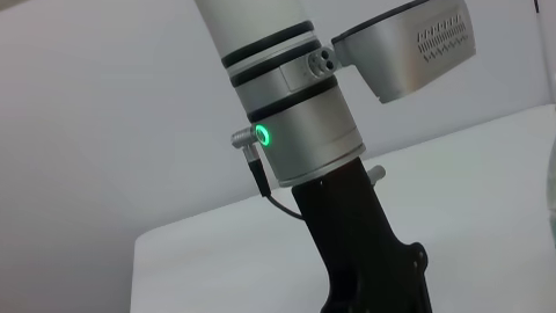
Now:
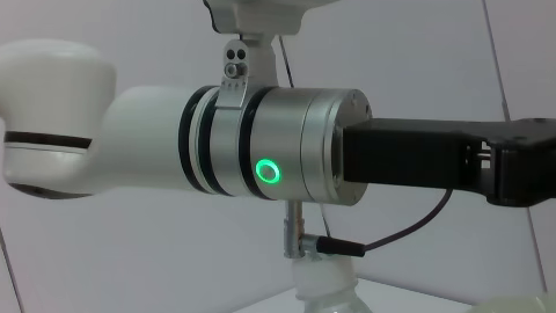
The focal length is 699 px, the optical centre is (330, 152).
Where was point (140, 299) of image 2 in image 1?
[363, 117]
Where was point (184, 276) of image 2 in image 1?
[403, 98]
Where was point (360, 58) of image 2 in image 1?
out of view
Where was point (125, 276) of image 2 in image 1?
[351, 95]
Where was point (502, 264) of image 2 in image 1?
out of view
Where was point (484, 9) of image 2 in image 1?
out of view
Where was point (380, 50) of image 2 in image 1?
out of view
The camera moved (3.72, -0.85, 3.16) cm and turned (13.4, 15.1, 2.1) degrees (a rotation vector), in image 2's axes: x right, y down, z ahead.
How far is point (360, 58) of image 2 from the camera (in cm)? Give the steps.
Match in image 1: out of view, so can't triangulate
Depth by eye ≈ 81.6 cm
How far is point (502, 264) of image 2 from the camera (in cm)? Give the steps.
Match in image 1: out of view, so can't triangulate
Depth by eye ≈ 70.1 cm
